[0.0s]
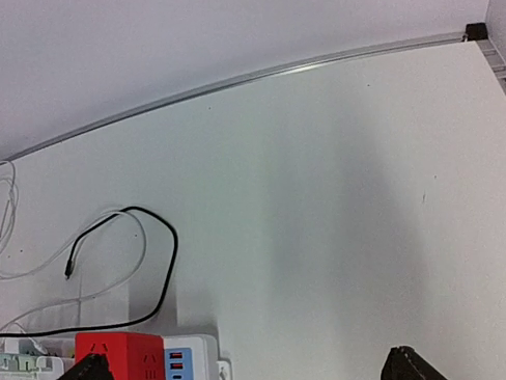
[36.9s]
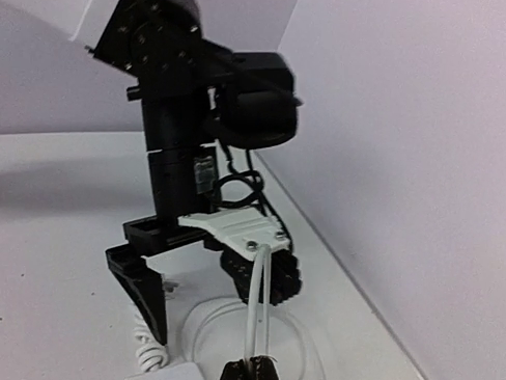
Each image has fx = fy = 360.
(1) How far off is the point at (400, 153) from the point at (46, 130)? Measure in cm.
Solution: 59.6
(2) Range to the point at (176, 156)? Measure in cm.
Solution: 25.7
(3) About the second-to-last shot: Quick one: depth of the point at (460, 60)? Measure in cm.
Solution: 36.7
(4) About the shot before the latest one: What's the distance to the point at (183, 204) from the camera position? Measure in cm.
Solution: 39.8
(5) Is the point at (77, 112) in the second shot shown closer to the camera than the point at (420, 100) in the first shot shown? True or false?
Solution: False.
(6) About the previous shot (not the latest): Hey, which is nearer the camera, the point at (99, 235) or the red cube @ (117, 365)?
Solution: red cube @ (117, 365)
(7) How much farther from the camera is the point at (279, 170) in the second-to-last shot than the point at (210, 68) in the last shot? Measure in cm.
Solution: 14.5
